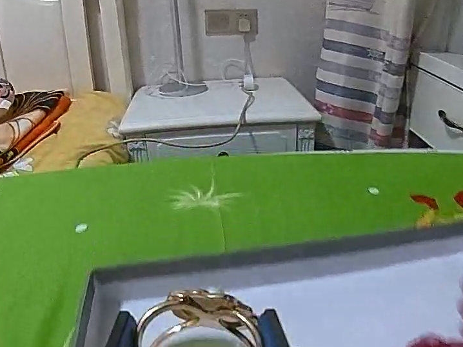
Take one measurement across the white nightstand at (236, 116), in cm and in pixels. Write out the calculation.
True size ≈ 52.4 cm
Edges: (120, 124), (318, 112)
Apparent size = √((318 - 120)² + (124 - 112)²) = 198 px
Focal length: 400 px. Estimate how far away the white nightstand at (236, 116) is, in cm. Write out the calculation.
Depth = focal length × true size / apparent size = 400 × 52.4 / 198 = 105.9 cm
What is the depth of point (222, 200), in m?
0.36
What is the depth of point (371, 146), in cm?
90.6
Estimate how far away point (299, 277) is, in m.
0.26
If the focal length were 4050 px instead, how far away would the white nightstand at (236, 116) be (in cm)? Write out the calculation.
Depth = focal length × true size / apparent size = 4050 × 52.4 / 198 = 1071.8 cm
